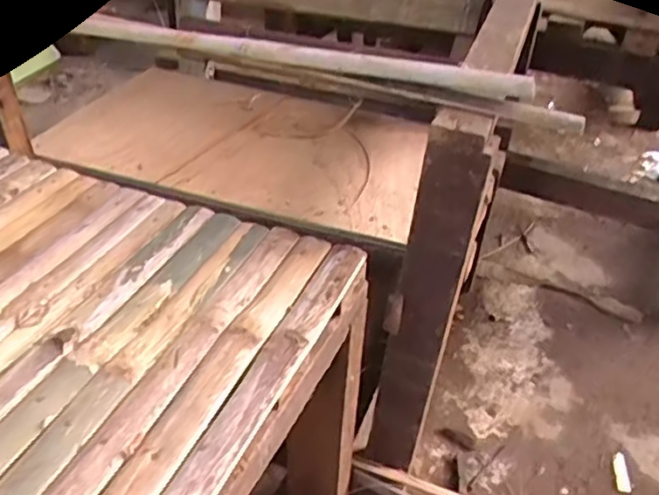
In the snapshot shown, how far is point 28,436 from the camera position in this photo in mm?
429

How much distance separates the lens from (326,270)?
1.845ft

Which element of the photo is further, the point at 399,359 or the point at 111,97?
the point at 111,97

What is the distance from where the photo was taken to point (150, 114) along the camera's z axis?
2.910ft

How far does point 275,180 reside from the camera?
2.595 ft

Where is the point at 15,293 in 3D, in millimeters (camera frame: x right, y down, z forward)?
(-250, 37, 537)

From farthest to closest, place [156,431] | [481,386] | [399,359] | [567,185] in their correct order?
[567,185], [481,386], [399,359], [156,431]

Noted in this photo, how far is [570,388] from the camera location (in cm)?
105.6

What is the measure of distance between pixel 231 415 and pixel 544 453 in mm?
651

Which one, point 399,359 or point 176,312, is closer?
point 176,312

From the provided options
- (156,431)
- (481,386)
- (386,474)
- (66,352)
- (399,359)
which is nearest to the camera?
(156,431)

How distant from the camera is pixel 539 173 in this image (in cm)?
132.1

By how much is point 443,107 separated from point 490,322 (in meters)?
0.640

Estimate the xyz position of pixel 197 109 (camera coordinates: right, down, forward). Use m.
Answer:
(-0.178, -0.186, 0.913)

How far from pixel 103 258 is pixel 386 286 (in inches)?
11.14

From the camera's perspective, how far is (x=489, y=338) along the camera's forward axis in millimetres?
1127

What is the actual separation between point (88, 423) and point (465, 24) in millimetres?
724

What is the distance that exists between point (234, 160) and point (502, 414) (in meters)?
0.543

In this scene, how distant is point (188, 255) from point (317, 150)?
0.332 m

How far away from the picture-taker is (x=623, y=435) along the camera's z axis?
952mm

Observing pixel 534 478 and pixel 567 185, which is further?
pixel 567 185

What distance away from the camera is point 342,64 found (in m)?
0.626

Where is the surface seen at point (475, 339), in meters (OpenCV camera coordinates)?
(0.243, 0.154, 1.126)
